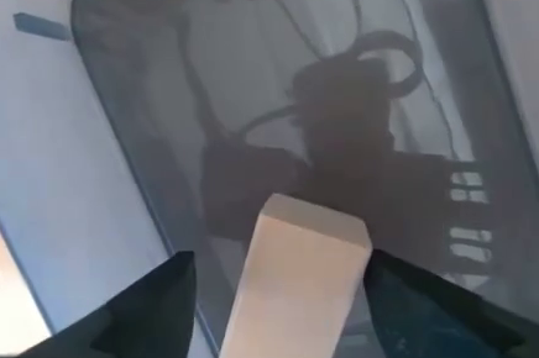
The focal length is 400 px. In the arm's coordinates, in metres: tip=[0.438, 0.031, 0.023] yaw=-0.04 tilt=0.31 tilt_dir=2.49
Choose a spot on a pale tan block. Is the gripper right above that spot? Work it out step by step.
Pale tan block: pixel (309, 253)
Spot straight below the gripper: (280, 271)
Error right in the picture ≈ 0.009 m
Error up in the picture ≈ 0.009 m
Picture right, in the arm's axes = (cos(yaw), sin(yaw)) = (cos(-0.04), sin(-0.04)) = (0.999, -0.040)
Picture up, in the arm's axes = (-sin(yaw), cos(yaw)) = (0.040, 0.999)
Move = error right * picture right + error up * picture up = 0.009 * (0.999, -0.040) + 0.009 * (0.040, 0.999) = (0.009, 0.009) m
Goal = tip + move = (0.438, 0.031) + (0.009, 0.009) = (0.447, 0.040) m
Distance to move = sqrt(0.009^2 + 0.009^2) = 0.013 m
Lined up (within 0.02 m)? 0.013 < 0.02, so yes
